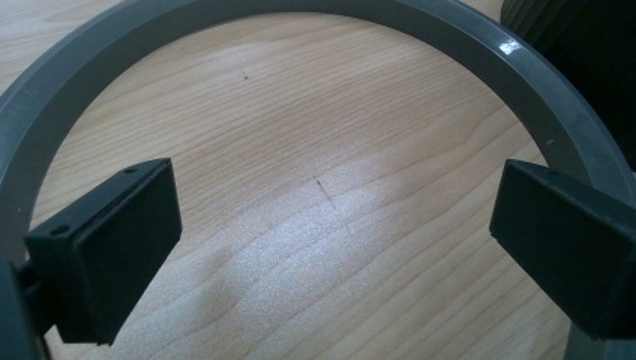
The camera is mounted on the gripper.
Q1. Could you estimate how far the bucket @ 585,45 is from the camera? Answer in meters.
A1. 0.145 meters

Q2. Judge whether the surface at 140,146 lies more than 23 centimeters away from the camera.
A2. no

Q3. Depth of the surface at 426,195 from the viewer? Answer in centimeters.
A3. 14.4 centimeters

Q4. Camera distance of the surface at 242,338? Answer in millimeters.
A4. 114 millimeters

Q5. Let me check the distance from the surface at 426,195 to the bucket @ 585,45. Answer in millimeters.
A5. 99 millimeters

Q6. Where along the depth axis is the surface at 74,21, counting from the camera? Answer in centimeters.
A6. 18.0 centimeters

